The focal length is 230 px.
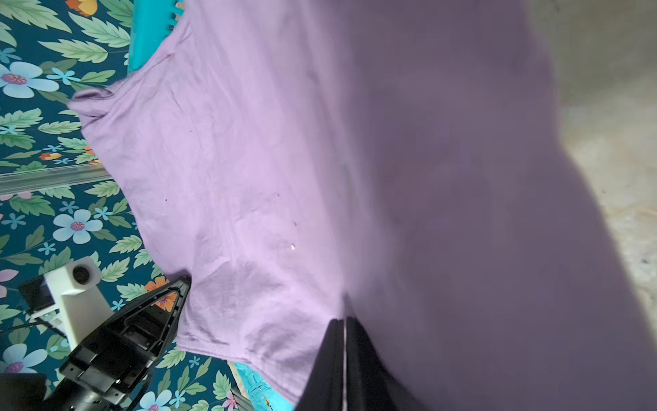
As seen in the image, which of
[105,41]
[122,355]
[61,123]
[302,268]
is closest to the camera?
[302,268]

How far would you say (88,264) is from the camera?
231 mm

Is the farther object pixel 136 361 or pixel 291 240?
pixel 136 361

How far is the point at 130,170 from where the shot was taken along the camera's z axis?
224mm

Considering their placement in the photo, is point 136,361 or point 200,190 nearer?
point 200,190

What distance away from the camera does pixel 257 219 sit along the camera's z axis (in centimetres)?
13.1

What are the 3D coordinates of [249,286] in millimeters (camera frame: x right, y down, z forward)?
(-53, 50, 146)

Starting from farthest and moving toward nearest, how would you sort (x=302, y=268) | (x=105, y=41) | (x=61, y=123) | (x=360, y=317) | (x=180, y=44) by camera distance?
(x=61, y=123) → (x=105, y=41) → (x=180, y=44) → (x=302, y=268) → (x=360, y=317)

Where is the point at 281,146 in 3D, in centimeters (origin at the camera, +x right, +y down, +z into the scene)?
(-2.4, -2.5, 10.8)

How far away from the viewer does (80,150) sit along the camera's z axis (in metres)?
0.578

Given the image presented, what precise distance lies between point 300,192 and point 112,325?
253mm

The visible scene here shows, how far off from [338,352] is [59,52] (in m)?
0.572

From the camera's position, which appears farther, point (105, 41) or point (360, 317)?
point (105, 41)

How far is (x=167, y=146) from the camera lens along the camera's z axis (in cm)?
18.1

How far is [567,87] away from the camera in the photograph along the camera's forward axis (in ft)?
0.346

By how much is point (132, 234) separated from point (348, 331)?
2.779 ft

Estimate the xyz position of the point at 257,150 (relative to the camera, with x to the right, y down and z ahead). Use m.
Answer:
(-0.039, -0.026, 0.119)

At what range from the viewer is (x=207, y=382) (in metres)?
0.710

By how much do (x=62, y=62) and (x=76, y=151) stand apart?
1.004ft

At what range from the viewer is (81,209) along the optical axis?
0.624 m

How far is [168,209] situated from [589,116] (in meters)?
0.305

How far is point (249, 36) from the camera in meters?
0.103

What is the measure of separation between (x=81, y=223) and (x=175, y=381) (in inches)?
19.11
